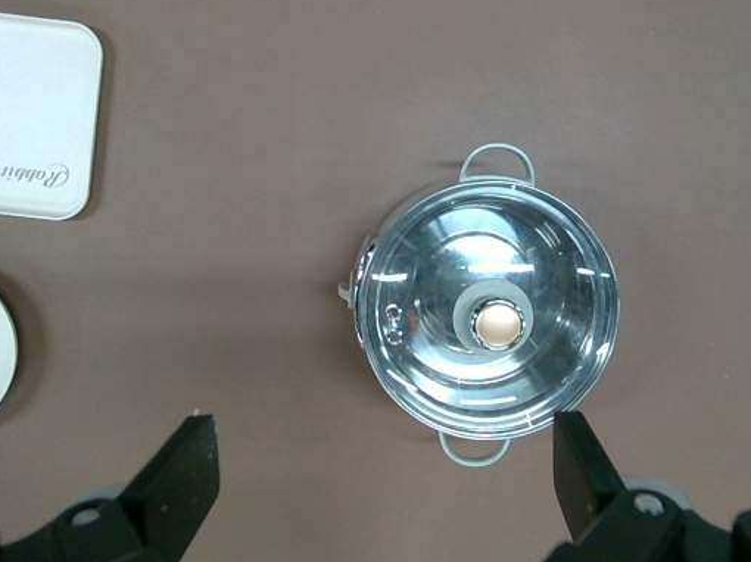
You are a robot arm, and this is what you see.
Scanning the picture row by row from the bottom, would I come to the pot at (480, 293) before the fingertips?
nope
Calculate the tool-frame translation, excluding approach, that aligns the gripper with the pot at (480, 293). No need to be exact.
0.06 m right, 0.05 m down
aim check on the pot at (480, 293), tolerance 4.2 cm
nope
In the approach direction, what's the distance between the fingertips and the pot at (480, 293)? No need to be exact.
0.33 m
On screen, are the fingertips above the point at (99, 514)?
yep
